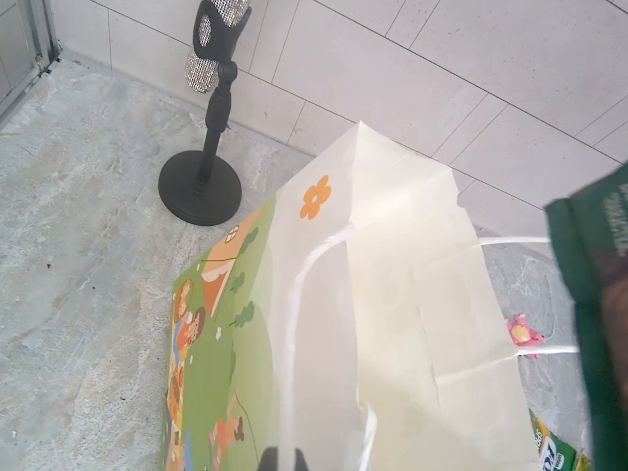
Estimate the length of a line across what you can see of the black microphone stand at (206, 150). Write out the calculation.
Physical span ≈ 21.5 cm
Endpoints: (192, 223), (232, 26)
Span in pixels = √((232 − 192)² + (223 − 26)²) = 201 px
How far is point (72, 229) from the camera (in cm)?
39.7
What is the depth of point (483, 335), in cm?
23.0
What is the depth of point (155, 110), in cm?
51.8
